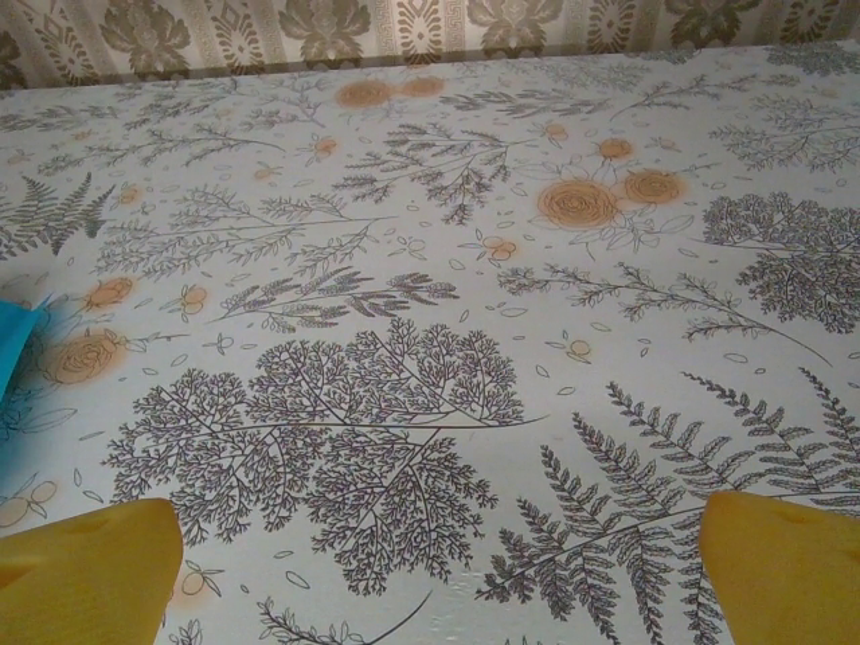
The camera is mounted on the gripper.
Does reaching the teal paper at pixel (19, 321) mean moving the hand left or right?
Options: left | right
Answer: left
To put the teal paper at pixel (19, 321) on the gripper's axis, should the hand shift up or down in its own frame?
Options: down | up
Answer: down
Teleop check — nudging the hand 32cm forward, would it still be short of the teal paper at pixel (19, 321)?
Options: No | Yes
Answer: No
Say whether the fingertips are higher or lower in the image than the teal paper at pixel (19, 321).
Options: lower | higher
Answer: lower
